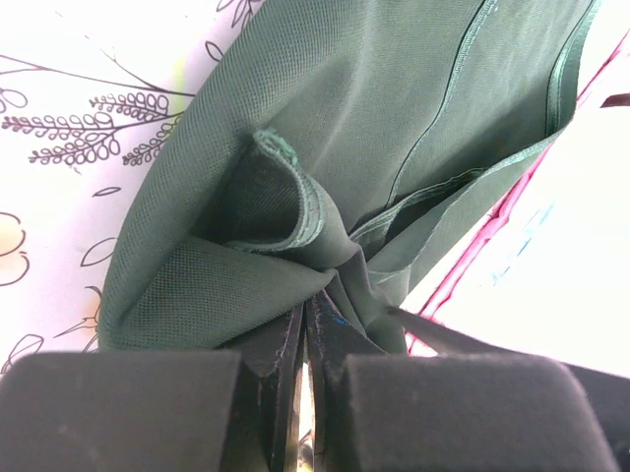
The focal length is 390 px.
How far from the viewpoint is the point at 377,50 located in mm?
111

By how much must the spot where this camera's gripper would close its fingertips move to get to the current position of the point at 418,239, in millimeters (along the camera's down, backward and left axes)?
(-18, -32, -54)

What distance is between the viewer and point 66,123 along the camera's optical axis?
0.07 metres

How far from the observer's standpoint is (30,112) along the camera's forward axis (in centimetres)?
6.2

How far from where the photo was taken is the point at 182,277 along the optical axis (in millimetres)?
91

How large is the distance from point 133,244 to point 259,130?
0.04 metres

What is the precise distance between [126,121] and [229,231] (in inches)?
1.55

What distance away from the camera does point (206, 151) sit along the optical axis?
8.2 cm

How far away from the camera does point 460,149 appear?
20.2 cm

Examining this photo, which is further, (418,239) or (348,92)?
(418,239)

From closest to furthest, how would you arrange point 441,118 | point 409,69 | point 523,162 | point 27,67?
point 27,67, point 409,69, point 441,118, point 523,162

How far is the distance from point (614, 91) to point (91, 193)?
0.46 meters

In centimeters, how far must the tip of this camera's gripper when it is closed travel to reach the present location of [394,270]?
5.0

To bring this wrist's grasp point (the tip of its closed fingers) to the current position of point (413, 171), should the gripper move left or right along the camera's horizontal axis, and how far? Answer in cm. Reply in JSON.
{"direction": "right", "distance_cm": 5.1}

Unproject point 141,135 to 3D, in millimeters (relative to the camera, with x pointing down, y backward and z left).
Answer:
(-21, -77, 33)

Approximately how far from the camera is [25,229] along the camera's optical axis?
2.84 inches

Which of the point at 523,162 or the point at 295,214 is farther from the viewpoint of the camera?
the point at 523,162

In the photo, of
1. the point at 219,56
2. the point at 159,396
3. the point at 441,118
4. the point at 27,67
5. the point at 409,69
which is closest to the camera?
the point at 159,396

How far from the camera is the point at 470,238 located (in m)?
0.38

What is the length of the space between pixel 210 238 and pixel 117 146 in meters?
0.03

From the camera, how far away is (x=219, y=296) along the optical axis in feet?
0.30

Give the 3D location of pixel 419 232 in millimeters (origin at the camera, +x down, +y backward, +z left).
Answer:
(-3, -182, -53)

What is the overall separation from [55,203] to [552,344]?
751mm

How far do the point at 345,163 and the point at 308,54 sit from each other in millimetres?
53

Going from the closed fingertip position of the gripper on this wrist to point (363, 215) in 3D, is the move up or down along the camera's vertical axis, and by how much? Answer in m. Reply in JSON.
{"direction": "up", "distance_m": 0.028}

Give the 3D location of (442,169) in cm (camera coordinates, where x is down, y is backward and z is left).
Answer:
(-3.6, -20.1, -7.0)

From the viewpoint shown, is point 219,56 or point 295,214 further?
point 295,214
